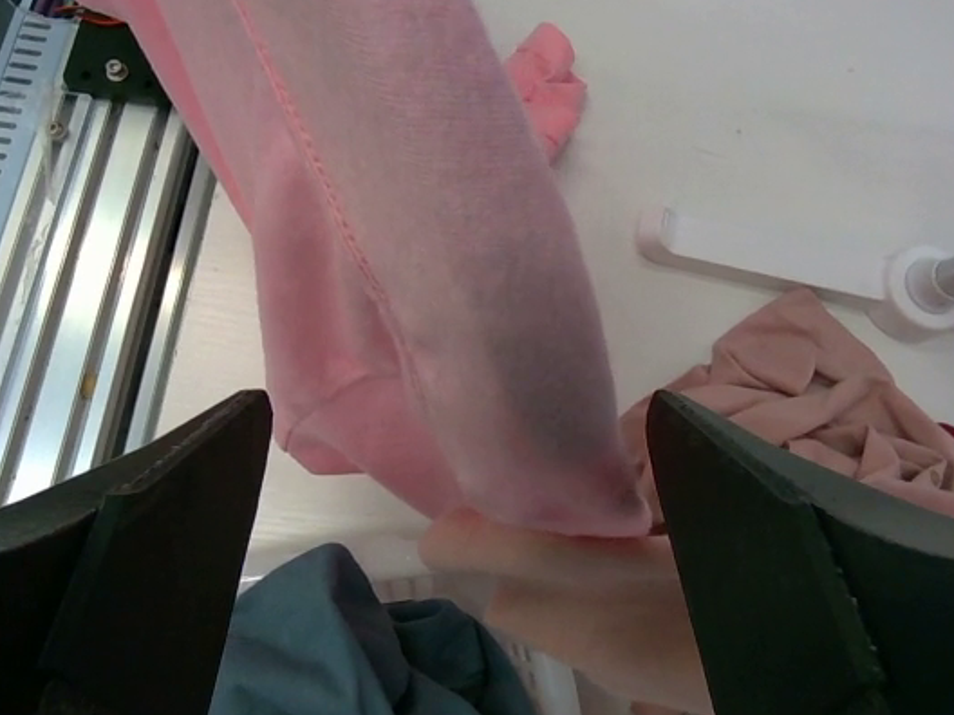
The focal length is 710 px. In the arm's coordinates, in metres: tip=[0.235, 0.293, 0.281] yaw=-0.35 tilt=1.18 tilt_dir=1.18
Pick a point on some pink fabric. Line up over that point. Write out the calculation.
Pink fabric: at (815, 372)
Going straight down, the gripper lands at: (412, 493)
Gap right in the image ≈ 0.237 m
Gap up in the image ≈ 0.068 m
Image right, in the arm's axes = (cos(yaw), sin(yaw)) = (cos(-0.35), sin(-0.35)) = (0.939, -0.343)
Image up, in the arm's axes = (-sin(yaw), cos(yaw)) = (0.343, 0.939)
Move = gap right × image right + gap up × image up = 0.237 × (0.939, -0.343) + 0.068 × (0.343, 0.939) = (0.246, -0.017) m
New position = tip + move = (0.235, 0.293) + (0.246, -0.017) = (0.481, 0.276) m
Distance to move = √(0.246² + (-0.017)²) = 0.247 m
Lined up to begin with (within 0.02 m)? 0.247 ≥ 0.02, so no
